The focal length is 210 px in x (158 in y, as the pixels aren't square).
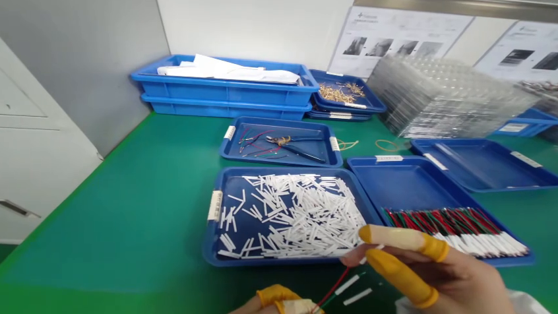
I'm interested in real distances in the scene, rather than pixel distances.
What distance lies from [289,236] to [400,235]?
147mm

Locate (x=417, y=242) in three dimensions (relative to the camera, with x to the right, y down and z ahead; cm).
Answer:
(9.5, 7.7, 16.1)

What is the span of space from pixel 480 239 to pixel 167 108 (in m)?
0.58

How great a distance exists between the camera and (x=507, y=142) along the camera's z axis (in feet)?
1.82

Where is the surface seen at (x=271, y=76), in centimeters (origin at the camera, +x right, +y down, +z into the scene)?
(-2.1, -27.8, 50.9)

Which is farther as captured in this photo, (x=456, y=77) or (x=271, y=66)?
(x=271, y=66)

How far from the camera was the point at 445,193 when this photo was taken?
38.1cm

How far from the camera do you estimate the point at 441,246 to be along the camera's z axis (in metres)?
0.16

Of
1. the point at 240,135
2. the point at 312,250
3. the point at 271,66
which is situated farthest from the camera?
the point at 271,66

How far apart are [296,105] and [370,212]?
29.4 centimetres

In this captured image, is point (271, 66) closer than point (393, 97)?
No

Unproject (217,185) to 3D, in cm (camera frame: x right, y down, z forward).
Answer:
(-9.0, 5.2, 30.3)

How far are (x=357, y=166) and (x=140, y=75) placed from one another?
46.1cm

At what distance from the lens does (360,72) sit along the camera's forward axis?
0.60 m

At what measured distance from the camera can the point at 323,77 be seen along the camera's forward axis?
561 mm

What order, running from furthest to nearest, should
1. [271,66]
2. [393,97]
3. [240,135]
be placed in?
[271,66] → [393,97] → [240,135]

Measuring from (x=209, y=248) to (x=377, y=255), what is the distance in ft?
0.55

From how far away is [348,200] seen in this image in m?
0.33

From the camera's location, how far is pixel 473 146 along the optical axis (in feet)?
1.68

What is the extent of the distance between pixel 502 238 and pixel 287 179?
0.931ft

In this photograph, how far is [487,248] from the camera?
27.8 cm

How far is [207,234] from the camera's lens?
0.25 meters
